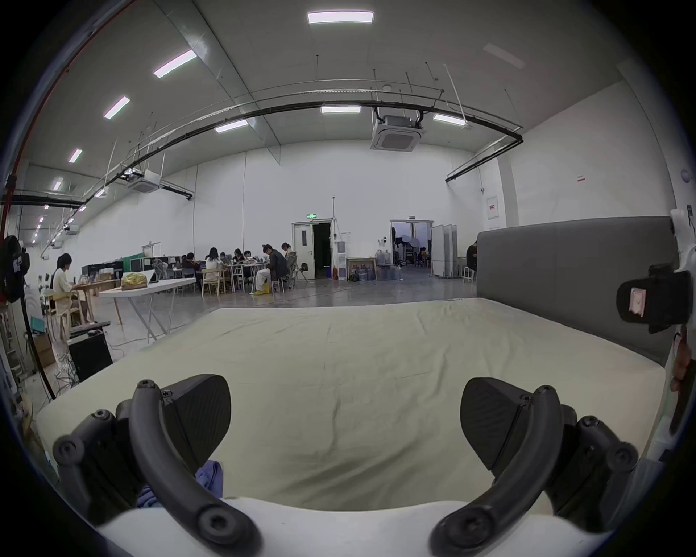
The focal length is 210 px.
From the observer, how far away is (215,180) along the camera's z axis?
21.697ft

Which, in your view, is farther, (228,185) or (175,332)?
(228,185)

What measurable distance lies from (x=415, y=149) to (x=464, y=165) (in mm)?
2274

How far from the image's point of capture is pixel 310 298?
14.022 ft

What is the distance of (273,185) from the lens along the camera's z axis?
6.85 m

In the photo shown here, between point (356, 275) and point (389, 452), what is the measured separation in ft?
21.16

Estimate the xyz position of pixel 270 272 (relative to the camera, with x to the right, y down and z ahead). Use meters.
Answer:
(-1.835, -0.159, 4.683)

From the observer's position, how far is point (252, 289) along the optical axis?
478.0 centimetres

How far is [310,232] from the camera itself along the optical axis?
7252 mm

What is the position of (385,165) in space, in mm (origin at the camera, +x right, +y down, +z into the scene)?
(1418, -4341, 6973)

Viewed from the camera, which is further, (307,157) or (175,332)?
(307,157)

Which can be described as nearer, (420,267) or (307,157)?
(307,157)

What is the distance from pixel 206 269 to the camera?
434.0 cm

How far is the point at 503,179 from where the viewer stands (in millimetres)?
5820

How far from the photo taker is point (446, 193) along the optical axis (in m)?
7.20

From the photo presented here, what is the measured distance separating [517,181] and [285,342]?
936.8 cm

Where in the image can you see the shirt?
(210, 477)

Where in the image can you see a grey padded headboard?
(571, 270)

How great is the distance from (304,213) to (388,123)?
457.9 centimetres
